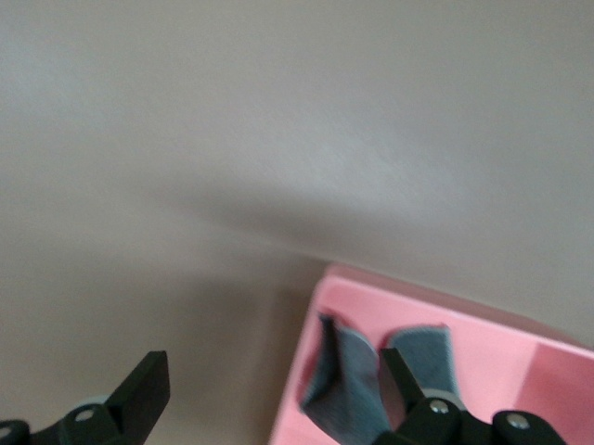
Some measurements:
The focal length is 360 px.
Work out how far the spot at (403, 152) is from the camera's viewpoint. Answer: 34.8 centimeters
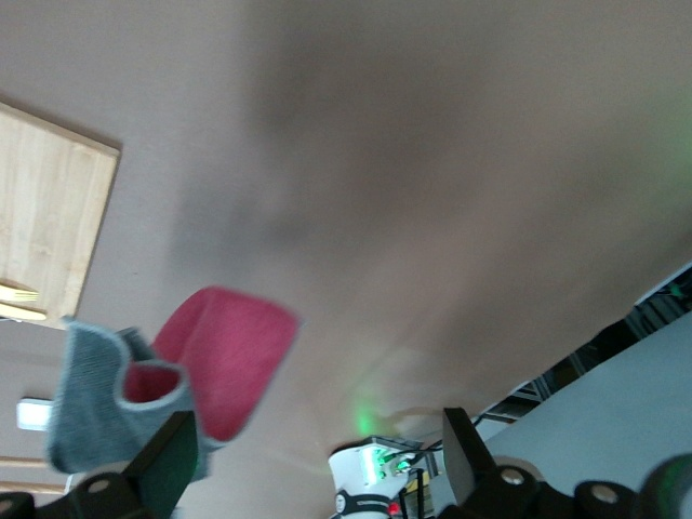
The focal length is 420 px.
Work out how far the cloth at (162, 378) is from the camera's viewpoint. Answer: 27.0 centimeters
